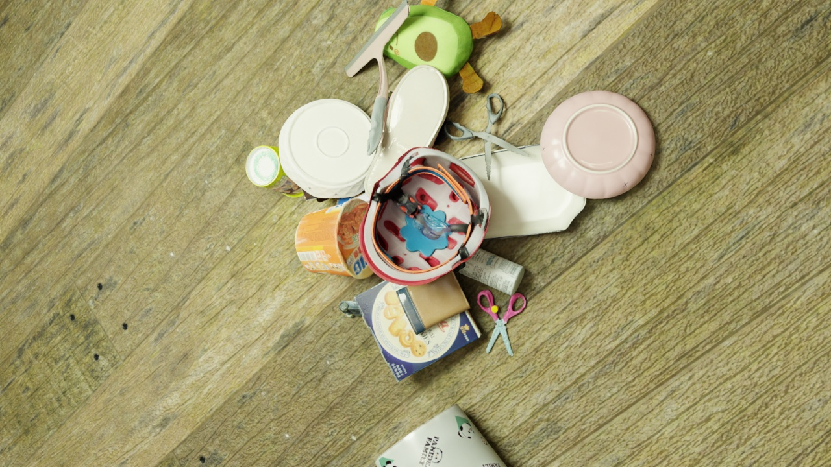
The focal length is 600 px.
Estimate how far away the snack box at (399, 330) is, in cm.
113.3
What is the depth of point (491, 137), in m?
1.085
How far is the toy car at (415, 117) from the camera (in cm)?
115.5
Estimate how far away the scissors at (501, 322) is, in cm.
111.0
